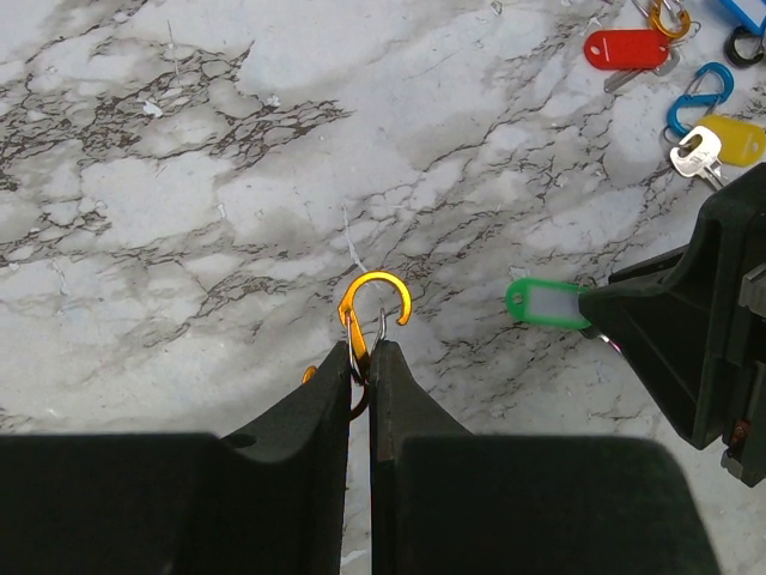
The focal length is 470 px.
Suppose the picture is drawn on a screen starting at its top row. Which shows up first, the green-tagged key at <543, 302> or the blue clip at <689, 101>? the blue clip
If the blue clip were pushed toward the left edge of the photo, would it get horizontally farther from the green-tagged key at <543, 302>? no
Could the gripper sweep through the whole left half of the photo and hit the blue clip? no
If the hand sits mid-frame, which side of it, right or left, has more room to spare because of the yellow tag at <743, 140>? left
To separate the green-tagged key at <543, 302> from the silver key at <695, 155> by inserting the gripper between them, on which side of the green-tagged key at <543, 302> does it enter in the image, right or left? right
